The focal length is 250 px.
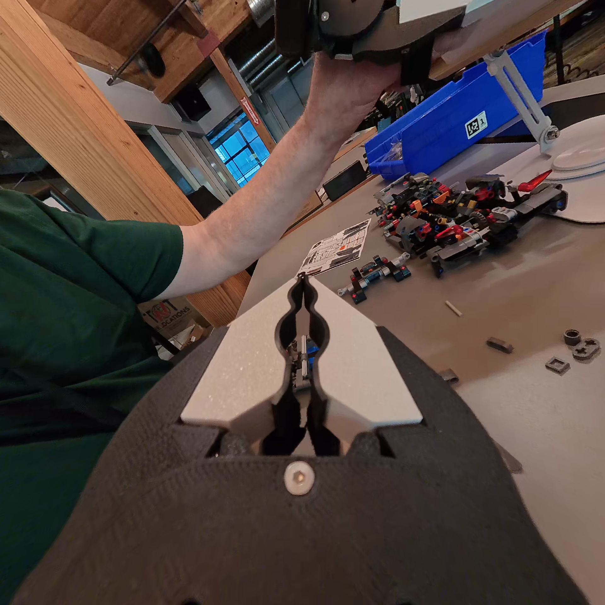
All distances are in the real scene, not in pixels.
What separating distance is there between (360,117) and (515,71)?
20.5 centimetres

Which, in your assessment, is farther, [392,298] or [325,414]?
[392,298]

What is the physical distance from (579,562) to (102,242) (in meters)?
0.49

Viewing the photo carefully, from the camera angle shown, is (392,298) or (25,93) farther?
(25,93)

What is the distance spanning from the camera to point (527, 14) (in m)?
0.20

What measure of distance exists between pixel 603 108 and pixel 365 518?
58.0 cm

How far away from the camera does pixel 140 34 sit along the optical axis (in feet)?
11.88

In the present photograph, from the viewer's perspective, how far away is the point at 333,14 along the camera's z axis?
0.18m

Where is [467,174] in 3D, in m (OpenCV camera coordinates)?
(0.277, -0.215, 0.426)

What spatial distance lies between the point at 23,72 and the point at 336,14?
826 millimetres

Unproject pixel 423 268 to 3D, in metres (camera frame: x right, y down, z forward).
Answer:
(0.143, -0.040, 0.302)

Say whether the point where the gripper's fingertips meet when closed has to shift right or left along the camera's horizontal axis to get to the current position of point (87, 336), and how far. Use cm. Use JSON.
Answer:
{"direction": "left", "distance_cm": 25.6}

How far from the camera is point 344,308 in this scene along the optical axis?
0.346 ft

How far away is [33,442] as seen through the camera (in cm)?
23.0

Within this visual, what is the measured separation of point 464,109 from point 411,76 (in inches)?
14.92

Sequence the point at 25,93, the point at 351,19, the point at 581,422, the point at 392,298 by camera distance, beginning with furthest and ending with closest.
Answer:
the point at 25,93 → the point at 392,298 → the point at 351,19 → the point at 581,422

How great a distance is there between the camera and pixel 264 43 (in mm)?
4724

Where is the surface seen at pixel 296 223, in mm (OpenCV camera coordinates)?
(-22, -267, 862)

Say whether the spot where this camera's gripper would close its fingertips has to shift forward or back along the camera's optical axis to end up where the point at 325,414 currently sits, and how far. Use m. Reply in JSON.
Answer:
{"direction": "back", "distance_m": 0.079}

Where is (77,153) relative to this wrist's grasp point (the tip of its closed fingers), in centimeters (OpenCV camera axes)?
(-58.1, -37.0, 50.3)

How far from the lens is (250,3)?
3.38 meters

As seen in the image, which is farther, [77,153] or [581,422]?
[77,153]

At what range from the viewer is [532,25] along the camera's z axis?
212 millimetres

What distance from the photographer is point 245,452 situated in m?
0.06

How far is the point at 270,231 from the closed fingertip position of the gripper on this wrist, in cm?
21.9

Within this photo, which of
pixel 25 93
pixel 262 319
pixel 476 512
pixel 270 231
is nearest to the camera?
pixel 476 512

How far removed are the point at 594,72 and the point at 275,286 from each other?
315.5 cm
